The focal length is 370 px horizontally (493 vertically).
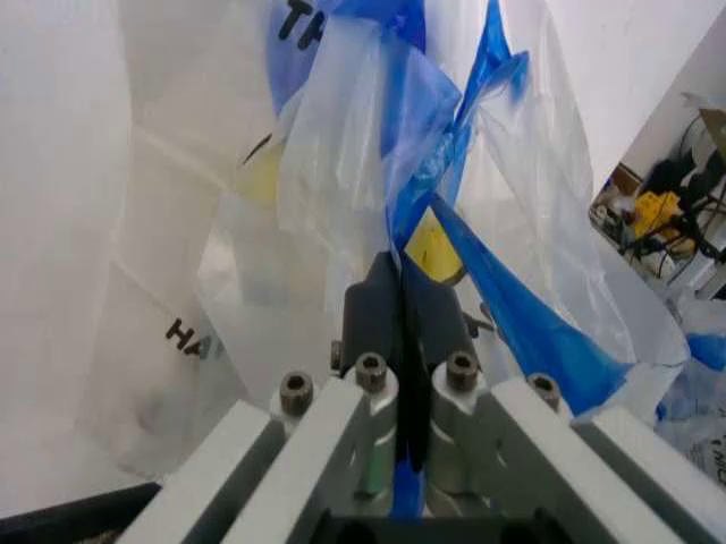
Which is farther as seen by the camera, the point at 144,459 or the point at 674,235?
the point at 674,235

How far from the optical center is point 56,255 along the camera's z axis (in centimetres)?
24.1

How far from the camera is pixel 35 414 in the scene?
0.292 m

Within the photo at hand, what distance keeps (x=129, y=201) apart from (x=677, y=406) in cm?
94.0

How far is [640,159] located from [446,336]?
3893mm

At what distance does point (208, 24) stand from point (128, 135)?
0.236 ft

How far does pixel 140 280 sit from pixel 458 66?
0.927ft

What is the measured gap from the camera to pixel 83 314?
0.886 ft

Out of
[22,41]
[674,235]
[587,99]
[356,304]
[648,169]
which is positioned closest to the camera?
[356,304]

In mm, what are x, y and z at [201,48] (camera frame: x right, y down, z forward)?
(-99, -104, 224)

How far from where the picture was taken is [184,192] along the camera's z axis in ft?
0.856

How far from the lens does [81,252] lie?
0.813 feet

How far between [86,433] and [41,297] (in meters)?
0.123

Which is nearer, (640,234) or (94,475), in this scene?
(94,475)

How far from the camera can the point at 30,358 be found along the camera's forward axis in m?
0.267

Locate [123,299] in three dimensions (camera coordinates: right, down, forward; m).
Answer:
(-0.183, 0.015, 0.279)

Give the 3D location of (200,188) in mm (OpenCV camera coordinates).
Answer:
(-118, -46, 266)

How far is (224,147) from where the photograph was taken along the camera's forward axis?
0.260 meters

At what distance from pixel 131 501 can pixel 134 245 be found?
0.811 feet

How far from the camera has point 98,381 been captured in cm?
30.4

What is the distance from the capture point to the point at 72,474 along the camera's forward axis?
0.338m

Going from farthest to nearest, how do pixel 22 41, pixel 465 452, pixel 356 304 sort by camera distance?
pixel 22 41 > pixel 356 304 > pixel 465 452
